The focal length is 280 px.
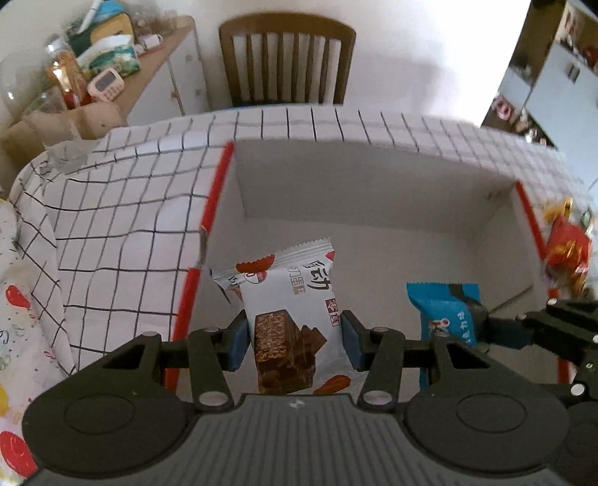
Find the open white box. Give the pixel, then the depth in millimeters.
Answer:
(374, 194), 249 millimeters

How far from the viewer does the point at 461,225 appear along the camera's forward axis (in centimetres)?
26.9

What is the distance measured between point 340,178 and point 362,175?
1.9 centimetres

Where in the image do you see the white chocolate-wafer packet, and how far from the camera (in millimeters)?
(290, 299), 118 millimeters

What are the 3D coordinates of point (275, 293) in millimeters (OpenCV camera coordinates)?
(-9, 19, 118)

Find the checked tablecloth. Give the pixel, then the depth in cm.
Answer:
(123,209), 29.9 cm

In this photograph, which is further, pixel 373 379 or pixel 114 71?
pixel 114 71

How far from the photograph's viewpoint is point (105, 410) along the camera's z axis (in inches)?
1.78

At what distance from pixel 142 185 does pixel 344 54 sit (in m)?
0.728

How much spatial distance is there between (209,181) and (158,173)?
0.266ft

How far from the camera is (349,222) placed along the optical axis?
28.6cm

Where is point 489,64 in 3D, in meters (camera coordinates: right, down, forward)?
(0.808, -0.768, 0.759)

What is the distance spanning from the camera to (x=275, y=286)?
11.9cm

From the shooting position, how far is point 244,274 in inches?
4.80

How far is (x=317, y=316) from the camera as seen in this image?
0.118 m

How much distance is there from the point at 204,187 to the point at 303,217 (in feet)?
0.406

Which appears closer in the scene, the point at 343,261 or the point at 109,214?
the point at 343,261

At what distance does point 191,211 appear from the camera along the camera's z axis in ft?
0.968

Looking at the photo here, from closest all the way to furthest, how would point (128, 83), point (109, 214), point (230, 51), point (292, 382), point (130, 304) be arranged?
point (292, 382)
point (130, 304)
point (109, 214)
point (128, 83)
point (230, 51)

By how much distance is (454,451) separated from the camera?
0.118ft
